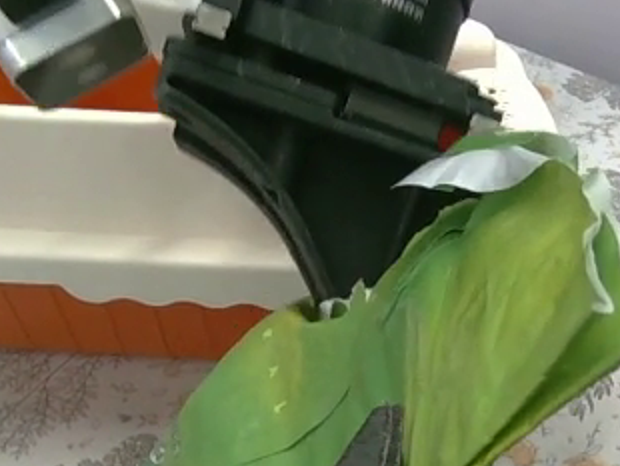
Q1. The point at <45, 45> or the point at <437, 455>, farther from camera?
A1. point at <45, 45>

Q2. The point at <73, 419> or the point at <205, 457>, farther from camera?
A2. point at <73, 419>

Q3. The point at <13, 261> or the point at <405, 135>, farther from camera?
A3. point at <13, 261>

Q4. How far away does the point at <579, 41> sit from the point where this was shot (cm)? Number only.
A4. 83.2

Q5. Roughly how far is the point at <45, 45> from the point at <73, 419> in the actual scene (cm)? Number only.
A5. 26.2

